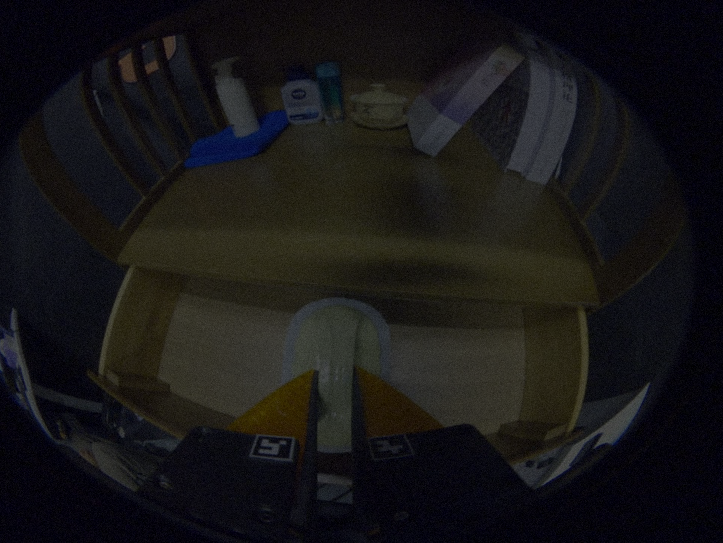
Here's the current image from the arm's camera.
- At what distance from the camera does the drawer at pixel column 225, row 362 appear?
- about 236 mm
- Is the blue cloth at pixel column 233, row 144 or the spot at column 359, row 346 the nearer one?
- the spot at column 359, row 346
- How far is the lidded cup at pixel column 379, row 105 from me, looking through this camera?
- about 252 mm
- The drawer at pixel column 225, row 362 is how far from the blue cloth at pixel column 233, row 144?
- about 332 mm
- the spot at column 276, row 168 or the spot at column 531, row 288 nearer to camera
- the spot at column 531, row 288
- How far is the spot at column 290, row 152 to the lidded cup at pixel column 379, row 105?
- about 144 mm
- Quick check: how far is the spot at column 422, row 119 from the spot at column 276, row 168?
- about 195 mm
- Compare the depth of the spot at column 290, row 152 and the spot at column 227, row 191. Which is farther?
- the spot at column 290, row 152
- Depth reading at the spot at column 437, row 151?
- about 247 mm
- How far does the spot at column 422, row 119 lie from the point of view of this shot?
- about 237 mm
